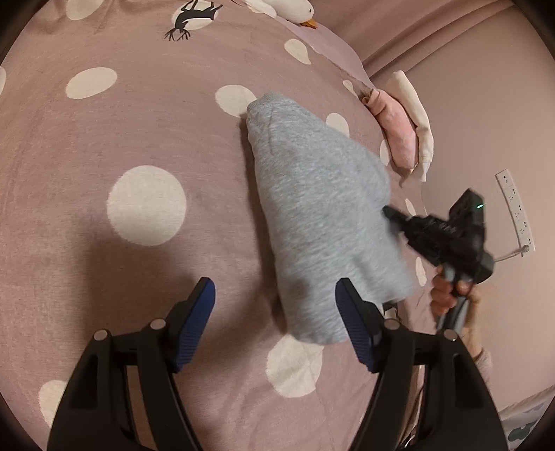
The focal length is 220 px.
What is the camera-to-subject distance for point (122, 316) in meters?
0.103

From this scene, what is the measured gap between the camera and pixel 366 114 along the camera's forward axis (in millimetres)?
420

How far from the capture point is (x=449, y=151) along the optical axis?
85.4 cm

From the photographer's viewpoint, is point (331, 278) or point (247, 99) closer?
point (331, 278)

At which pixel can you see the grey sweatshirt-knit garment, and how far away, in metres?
[312,214], 0.171 metres

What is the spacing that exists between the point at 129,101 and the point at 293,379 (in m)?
0.304

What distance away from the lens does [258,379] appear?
0.430 ft

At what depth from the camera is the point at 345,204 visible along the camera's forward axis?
0.187 metres

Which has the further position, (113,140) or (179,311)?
(113,140)

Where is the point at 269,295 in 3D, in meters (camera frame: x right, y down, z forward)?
(-0.006, 0.057, 0.171)

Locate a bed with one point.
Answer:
(84, 193)

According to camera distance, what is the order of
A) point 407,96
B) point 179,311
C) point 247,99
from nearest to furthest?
point 179,311 → point 247,99 → point 407,96

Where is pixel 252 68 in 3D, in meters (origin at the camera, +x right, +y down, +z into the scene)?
(-0.037, -0.232, 0.261)

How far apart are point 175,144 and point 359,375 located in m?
0.303

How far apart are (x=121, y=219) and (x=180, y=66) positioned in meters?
0.217

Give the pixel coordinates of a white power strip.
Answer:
(516,211)

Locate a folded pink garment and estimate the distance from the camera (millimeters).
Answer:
(400,137), 433 millimeters

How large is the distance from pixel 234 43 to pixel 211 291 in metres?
0.329

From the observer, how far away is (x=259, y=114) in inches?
8.20

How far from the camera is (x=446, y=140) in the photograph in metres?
0.858

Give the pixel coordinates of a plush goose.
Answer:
[291, 6]

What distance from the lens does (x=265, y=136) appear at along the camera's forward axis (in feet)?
0.643
